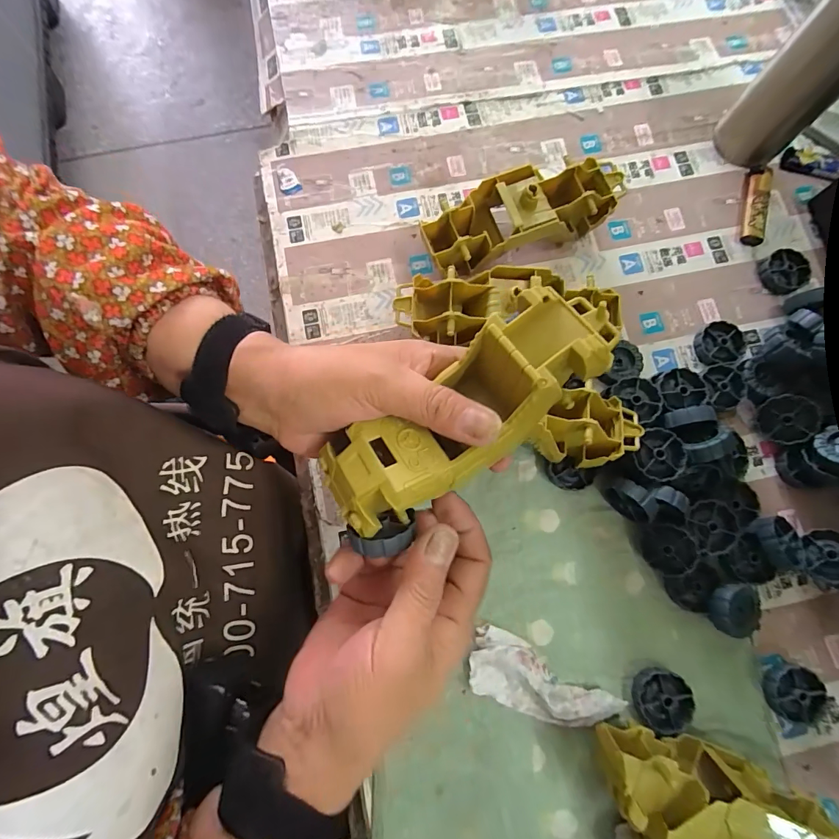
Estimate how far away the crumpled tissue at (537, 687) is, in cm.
29.6
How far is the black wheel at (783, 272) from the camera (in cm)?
37.5
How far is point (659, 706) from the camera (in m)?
0.29
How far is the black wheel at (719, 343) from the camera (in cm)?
35.9
